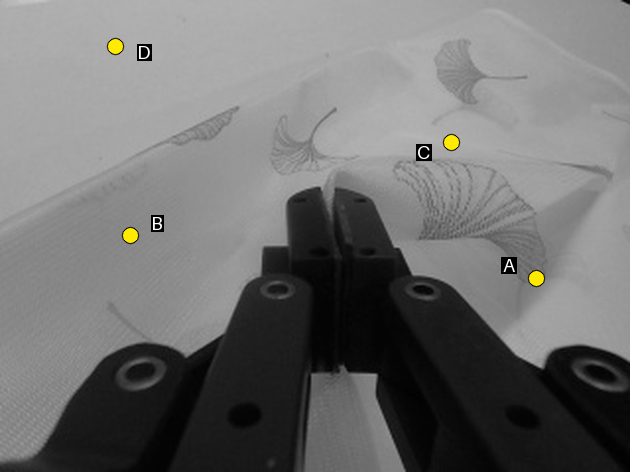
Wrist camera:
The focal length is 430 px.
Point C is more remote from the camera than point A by 5.1 cm.
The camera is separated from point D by 25.8 cm.
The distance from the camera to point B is 17.2 cm.
